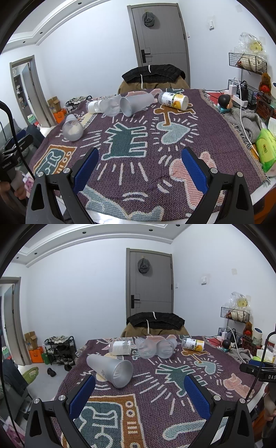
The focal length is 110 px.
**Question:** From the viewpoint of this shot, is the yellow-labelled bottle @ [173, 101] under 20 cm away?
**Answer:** No

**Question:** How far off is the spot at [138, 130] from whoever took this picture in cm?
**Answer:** The spot at [138, 130] sits about 35.8 cm away.

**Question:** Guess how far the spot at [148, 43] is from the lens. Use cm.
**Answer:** Maybe 141.4 cm.

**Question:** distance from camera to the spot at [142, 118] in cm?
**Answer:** Around 42.1 cm.

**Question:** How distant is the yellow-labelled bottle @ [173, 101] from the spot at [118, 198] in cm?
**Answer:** approx 38.5 cm

